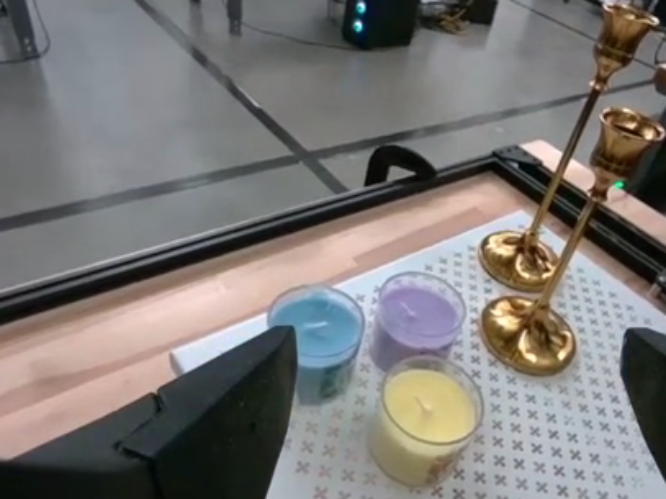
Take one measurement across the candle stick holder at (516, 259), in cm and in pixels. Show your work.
Actual size ≈ 19.8 cm
Edge pixels: (504, 284), (643, 11)
Size in the image = √((643 - 504)² + (284 - 11)²) = 306 px
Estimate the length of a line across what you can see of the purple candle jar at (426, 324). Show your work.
Actual size ≈ 4.8 cm
Edge pixels: (375, 317), (459, 330)
Size in the image = √((459 - 375)² + (330 - 317)²) = 85 px
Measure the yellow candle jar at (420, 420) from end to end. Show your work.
Actual size ≈ 6.3 cm
Edge pixels: (389, 476), (452, 365)
Size in the image = √((452 - 389)² + (476 - 365)²) = 128 px
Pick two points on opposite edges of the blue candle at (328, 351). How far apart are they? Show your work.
Actual size ≈ 6.2 cm
Edge pixels: (303, 286), (343, 390)
Size in the image = √((343 - 303)² + (390 - 286)²) = 111 px
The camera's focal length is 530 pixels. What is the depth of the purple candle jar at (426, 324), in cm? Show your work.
Distance from the camera = focal length × actual size / size in the image = 530 × 4.8 / 85 = 29.9 cm
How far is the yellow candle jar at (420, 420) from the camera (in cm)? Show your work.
Distance from the camera = focal length × actual size / size in the image = 530 × 6.3 / 128 = 26.1 cm
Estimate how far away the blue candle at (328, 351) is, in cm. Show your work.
Distance from the camera = focal length × actual size / size in the image = 530 × 6.2 / 111 = 29.6 cm
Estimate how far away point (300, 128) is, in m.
2.61
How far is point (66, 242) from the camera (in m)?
1.70
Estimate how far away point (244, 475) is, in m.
0.08
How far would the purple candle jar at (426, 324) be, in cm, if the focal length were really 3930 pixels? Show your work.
Distance from the camera = focal length × actual size / size in the image = 3930 × 4.8 / 85 = 221.9 cm
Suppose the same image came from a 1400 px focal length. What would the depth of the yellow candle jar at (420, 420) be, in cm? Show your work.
Distance from the camera = focal length × actual size / size in the image = 1400 × 6.3 / 128 = 68.9 cm
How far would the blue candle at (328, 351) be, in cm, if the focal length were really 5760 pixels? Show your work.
Distance from the camera = focal length × actual size / size in the image = 5760 × 6.2 / 111 = 321.7 cm
